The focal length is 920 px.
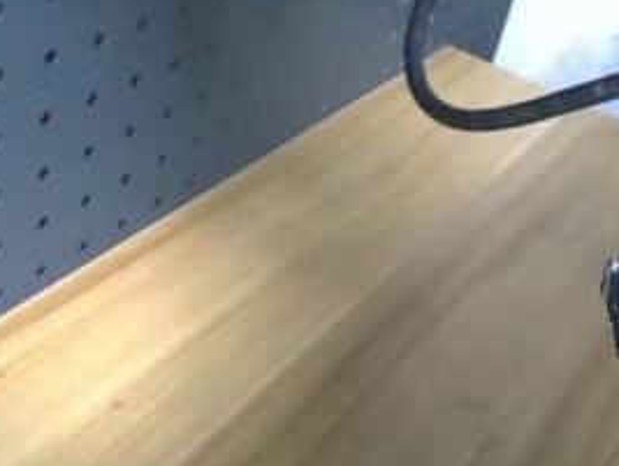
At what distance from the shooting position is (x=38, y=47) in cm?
30.7

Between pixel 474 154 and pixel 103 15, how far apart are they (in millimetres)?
282

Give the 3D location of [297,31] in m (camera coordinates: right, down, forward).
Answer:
(-0.007, -0.102, 0.461)

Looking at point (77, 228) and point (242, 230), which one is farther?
point (242, 230)

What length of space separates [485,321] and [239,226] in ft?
0.40

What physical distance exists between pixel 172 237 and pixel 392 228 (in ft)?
0.38

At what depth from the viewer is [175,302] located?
15.42 inches

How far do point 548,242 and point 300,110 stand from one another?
0.488 ft

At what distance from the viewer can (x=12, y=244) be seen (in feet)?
1.14

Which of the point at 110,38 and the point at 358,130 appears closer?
the point at 110,38

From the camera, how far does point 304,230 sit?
0.45 m

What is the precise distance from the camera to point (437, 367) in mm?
398

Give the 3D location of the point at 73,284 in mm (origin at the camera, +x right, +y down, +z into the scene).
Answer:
(-102, 22, 387)

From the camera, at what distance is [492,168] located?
539 millimetres

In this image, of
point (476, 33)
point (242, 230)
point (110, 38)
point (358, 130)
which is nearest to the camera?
point (110, 38)

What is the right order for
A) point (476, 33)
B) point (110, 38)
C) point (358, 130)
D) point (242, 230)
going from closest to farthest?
point (110, 38)
point (242, 230)
point (358, 130)
point (476, 33)

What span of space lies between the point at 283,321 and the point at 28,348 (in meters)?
0.11

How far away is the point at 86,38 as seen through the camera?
0.33m

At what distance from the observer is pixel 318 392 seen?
0.37m

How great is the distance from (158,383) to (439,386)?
0.385 feet

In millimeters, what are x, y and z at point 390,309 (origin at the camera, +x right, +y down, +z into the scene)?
(35, 34, 421)

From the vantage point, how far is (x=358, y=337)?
15.77 inches

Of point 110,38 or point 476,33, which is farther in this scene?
point 476,33
